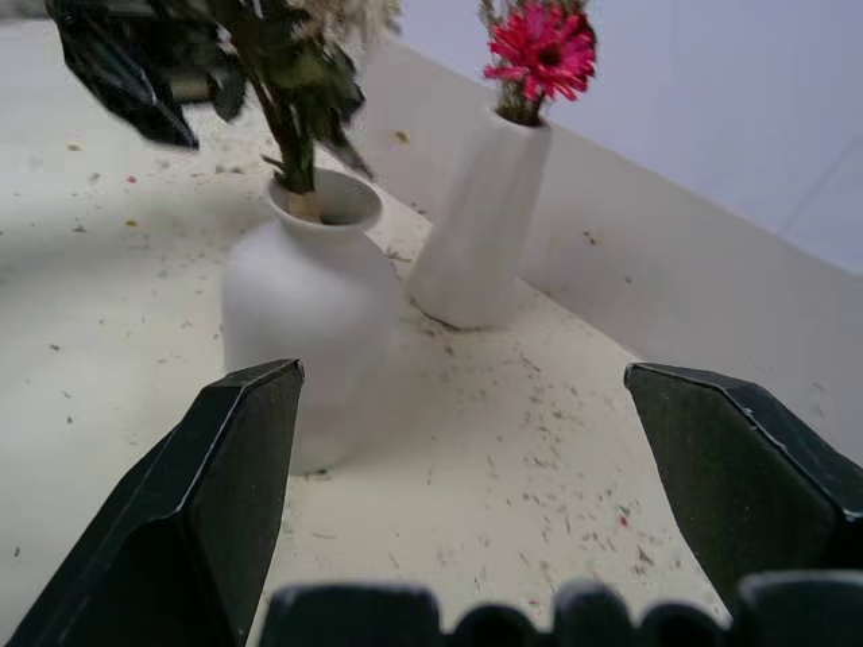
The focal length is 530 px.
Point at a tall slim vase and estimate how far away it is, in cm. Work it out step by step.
Location: (465, 268)
Edge pixels: (451, 324), (506, 120)
Size in pixels = √((506 − 451)² + (324 − 120)²) = 211 px
True size ≈ 14.1 cm
Distance from the camera = focal length × true size ÷ size in pixels = 530 × 14.1 ÷ 211 = 35.4 cm
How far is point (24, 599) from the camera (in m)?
0.21
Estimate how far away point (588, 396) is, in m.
0.38
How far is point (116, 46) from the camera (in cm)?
19.1
